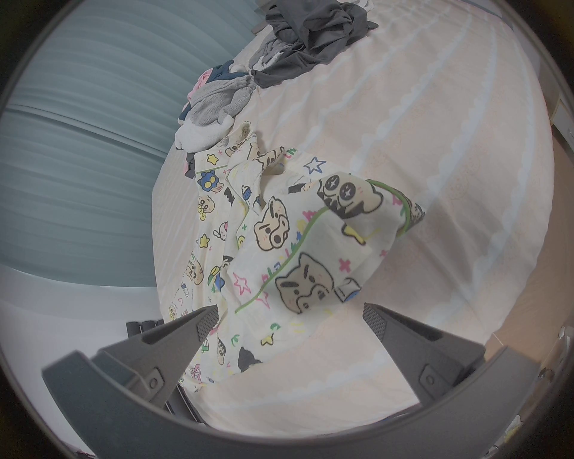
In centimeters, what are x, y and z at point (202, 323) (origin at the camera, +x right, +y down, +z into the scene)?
(-4.7, 5.2, 7.2)

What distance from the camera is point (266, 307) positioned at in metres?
0.14

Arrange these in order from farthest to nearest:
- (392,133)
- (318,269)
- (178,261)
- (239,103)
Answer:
(178,261) → (239,103) → (392,133) → (318,269)

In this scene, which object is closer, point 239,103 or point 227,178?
point 227,178

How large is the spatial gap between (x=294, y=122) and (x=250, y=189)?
13.5 cm

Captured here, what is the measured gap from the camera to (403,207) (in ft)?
0.26

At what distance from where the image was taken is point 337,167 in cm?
15.8

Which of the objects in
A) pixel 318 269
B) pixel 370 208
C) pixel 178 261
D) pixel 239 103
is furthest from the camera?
pixel 178 261

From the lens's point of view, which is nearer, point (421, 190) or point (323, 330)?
point (421, 190)

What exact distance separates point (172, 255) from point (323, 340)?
48.4cm

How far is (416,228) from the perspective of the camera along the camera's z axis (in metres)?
0.11

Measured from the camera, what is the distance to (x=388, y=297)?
0.363 ft

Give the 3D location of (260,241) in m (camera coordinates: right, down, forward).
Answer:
(-0.025, 0.011, 0.147)

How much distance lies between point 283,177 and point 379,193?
0.410 feet

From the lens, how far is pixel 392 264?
115mm

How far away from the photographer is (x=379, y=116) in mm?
139

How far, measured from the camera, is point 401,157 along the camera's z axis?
122 millimetres

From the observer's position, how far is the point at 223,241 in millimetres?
247

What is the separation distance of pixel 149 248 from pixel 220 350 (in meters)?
1.86

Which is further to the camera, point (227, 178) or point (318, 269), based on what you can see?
point (227, 178)

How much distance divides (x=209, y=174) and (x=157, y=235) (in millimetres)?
599

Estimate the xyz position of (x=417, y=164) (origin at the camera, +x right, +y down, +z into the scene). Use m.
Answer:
(0.123, -0.061, 0.113)

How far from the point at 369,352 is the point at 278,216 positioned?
150 millimetres
